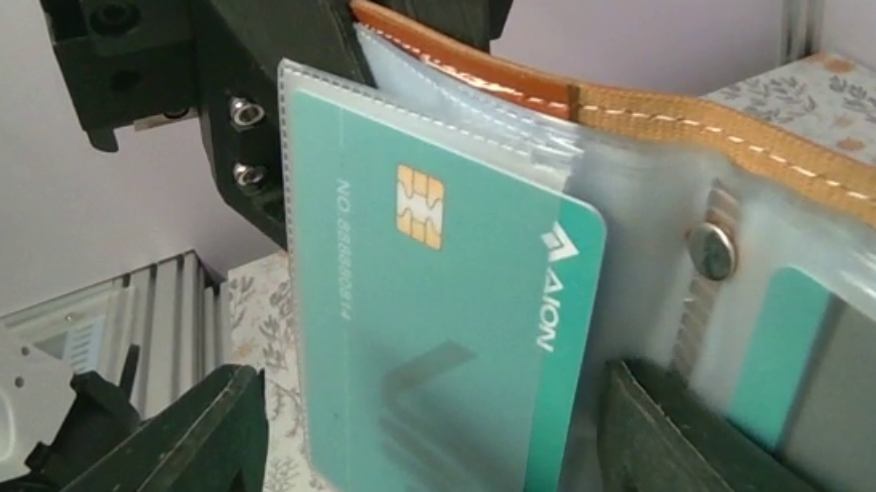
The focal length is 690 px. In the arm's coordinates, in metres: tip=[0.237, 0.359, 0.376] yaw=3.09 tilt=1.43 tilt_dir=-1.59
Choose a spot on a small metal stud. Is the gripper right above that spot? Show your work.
Small metal stud: pixel (711, 247)
Where the gripper would land: (445, 415)
Error right in the image ≈ 0.035 m
Error up in the image ≈ -0.003 m
Image right, in the arm's axes = (cos(yaw), sin(yaw)) = (cos(3.09), sin(3.09)) = (-0.999, 0.052)
Image up, in the arm's axes = (-sin(yaw), cos(yaw)) = (-0.052, -0.999)
Move = error right * image right + error up * image up = 0.035 * (-0.999, 0.052) + (-0.003) * (-0.052, -0.999) = (-0.035, 0.005) m
Target = tip + move = (0.237, 0.359) + (-0.035, 0.005) = (0.202, 0.364) m
Length of the move = sqrt((-0.035)^2 + 0.005^2) = 0.035 m
Lined up (within 0.02 m)? 0.035 >= 0.02, so no
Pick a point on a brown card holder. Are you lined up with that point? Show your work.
Brown card holder: pixel (770, 165)
Where the gripper would land: (445, 415)
Error right in the image ≈ 0.041 m
Error up in the image ≈ -0.002 m
Image right, in the arm's axes = (cos(yaw), sin(yaw)) = (cos(3.09), sin(3.09)) = (-0.999, 0.052)
Image up, in the arm's axes = (-sin(yaw), cos(yaw)) = (-0.052, -0.999)
Move = error right * image right + error up * image up = 0.041 * (-0.999, 0.052) + (-0.002) * (-0.052, -0.999) = (-0.041, 0.004) m
Target = tip + move = (0.237, 0.359) + (-0.041, 0.004) = (0.196, 0.363) m
Length of the move = sqrt((-0.041)^2 + 0.004^2) = 0.041 m
Lined up (within 0.02 m)? 0.041 >= 0.02, so no
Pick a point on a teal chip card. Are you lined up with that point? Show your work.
Teal chip card: pixel (450, 247)
Where the gripper would land: (445, 415)
Error right in the image ≈ 0.006 m
Error up in the image ≈ 0.008 m
Image right, in the arm's axes = (cos(yaw), sin(yaw)) = (cos(3.09), sin(3.09)) = (-0.999, 0.052)
Image up, in the arm's axes = (-sin(yaw), cos(yaw)) = (-0.052, -0.999)
Move = error right * image right + error up * image up = 0.006 * (-0.999, 0.052) + 0.008 * (-0.052, -0.999) = (-0.006, -0.008) m
Target = tip + move = (0.237, 0.359) + (-0.006, -0.008) = (0.231, 0.351) m
Length of the move = sqrt((-0.006)^2 + (-0.008)^2) = 0.010 m
Lined up (within 0.02 m)? 0.010 < 0.02, so yes
